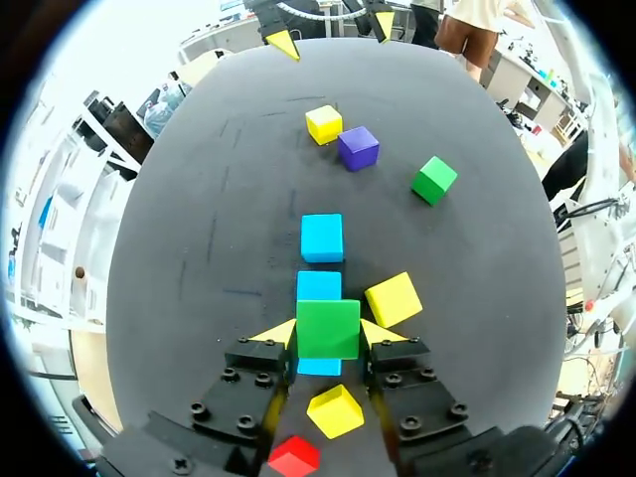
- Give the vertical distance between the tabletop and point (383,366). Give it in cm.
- It's 9.7 centimeters up.
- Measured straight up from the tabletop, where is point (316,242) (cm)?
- Its height is 3.0 centimeters.
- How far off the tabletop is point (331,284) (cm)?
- Its height is 2.9 centimeters.
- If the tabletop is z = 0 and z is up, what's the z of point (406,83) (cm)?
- Its height is 0.0 centimeters.
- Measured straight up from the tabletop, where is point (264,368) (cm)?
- It's 9.9 centimeters up.
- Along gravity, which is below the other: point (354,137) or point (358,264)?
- It's point (358,264).
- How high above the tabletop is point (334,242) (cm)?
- Its height is 3.0 centimeters.
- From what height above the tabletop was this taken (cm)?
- It's 17.3 centimeters up.
